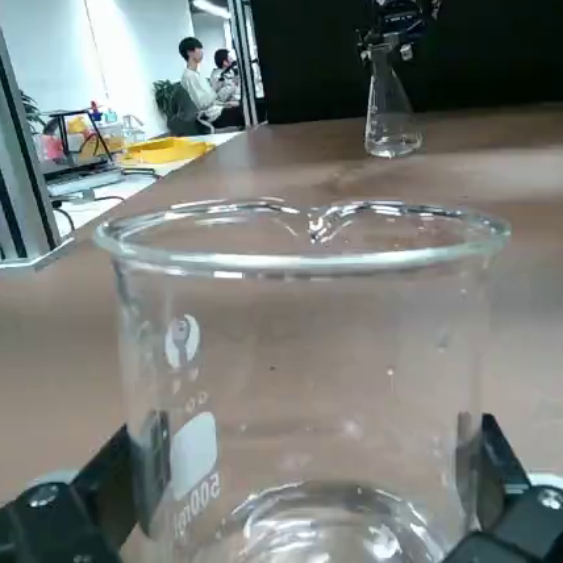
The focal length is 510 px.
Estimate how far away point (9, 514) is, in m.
0.093
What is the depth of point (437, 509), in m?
0.134
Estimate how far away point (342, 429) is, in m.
0.129
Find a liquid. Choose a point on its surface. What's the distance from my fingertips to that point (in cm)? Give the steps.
Where the fingertips would meet: at (317, 420), depth ~ 15.6 cm
Liquid: at (311, 522), depth ~ 12.7 cm
Ahead = object depth - fingertip depth = 12.7 - 15.6 = -2.9 cm
Right of the fingertips ~ 0.0 cm
Down from the fingertips ~ 1.6 cm
Total distance = sqrt(ahead**2 + right**2 + down**2) = sqrt((-2.9)**2 + 0.0**2 + 1.6**2) = 3.3 cm
